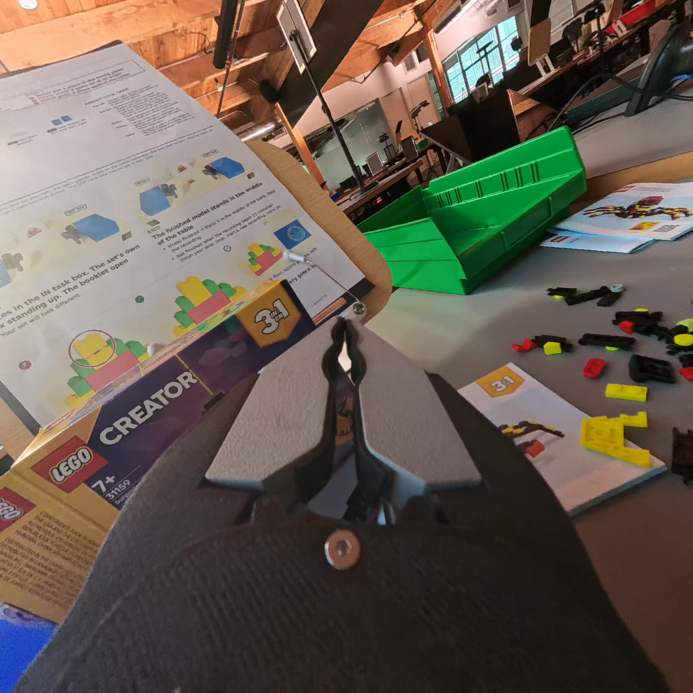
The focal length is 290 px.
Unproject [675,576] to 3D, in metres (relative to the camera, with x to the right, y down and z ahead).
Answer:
(0.118, 0.083, 0.104)

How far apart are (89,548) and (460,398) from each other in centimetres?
19.3

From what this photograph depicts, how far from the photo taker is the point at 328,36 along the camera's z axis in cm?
425.4

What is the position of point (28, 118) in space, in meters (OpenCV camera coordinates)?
(-0.318, -0.228, 0.291)

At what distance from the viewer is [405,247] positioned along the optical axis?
368mm

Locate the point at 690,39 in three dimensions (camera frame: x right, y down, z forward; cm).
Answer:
(50.8, -45.4, 43.0)

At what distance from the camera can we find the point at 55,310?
226 millimetres

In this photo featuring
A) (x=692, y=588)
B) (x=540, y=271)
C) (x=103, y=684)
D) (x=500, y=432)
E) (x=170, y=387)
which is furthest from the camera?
(x=540, y=271)

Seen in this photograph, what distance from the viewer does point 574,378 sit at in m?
0.188

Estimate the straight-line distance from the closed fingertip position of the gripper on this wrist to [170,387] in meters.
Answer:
0.100

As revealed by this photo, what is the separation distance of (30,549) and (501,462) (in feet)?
0.672

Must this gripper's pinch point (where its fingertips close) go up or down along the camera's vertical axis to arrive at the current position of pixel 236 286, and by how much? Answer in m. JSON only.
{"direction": "up", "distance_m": 0.041}

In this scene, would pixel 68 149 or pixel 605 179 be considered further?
pixel 605 179

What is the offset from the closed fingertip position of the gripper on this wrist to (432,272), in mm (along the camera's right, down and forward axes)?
(108, -78, 211)

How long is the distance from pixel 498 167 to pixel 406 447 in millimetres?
498

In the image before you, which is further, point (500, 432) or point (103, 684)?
point (500, 432)

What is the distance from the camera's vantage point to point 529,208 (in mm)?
325

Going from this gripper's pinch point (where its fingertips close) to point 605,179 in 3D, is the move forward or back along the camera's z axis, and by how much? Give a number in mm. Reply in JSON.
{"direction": "forward", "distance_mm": 211}

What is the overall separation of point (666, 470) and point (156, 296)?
34.1 cm

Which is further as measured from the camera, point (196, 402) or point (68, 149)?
point (68, 149)

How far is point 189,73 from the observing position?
4.278 meters

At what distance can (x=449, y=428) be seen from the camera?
3.02 inches

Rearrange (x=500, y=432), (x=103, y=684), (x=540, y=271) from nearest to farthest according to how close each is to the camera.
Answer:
(x=103, y=684) → (x=500, y=432) → (x=540, y=271)

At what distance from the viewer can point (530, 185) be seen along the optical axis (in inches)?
15.53

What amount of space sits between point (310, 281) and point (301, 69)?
8.035 ft

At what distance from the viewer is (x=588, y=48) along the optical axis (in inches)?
105.41

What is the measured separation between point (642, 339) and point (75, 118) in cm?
53.3
